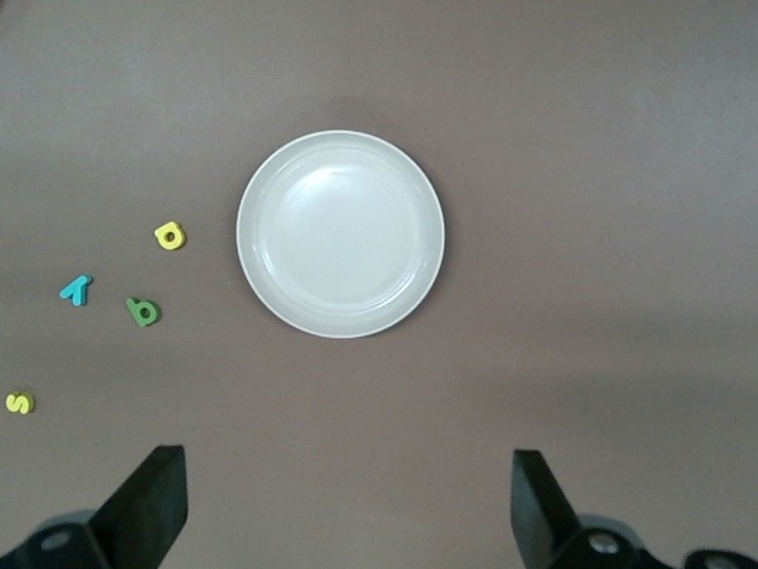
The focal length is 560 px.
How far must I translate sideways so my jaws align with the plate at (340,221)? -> left by 3.5 cm
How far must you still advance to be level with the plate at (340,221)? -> about 38.9 cm
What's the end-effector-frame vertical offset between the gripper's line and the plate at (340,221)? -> up by 5.3 cm
